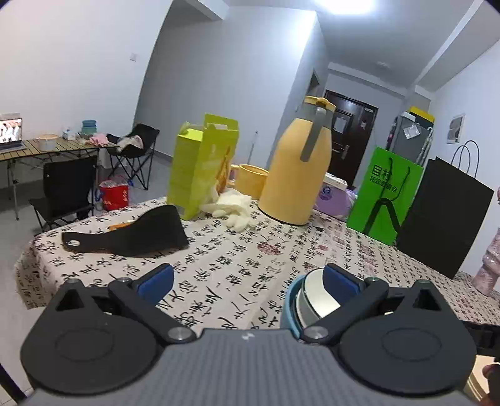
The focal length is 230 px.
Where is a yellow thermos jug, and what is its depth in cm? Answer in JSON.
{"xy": [301, 160], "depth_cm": 53.2}
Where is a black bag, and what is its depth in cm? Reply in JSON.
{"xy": [447, 213], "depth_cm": 55.7}
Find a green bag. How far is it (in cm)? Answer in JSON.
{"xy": [386, 195], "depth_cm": 65.6}
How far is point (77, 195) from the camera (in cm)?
108.5
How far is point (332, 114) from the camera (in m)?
0.541
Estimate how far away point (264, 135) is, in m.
3.011
